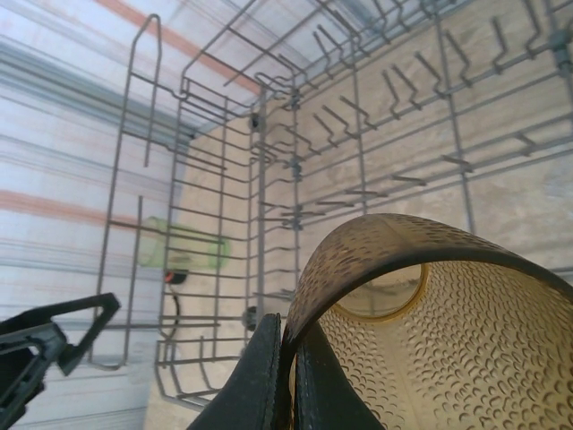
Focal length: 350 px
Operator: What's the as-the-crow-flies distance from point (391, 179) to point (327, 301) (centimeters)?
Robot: 36.6 centimeters
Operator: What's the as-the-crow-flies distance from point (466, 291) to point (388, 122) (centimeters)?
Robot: 34.7 centimeters
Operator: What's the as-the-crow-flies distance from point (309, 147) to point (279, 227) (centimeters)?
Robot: 12.3 centimeters
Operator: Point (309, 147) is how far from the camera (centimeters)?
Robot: 49.1 centimeters
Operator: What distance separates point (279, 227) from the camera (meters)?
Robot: 0.517 meters
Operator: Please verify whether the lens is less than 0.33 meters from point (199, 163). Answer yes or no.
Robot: no
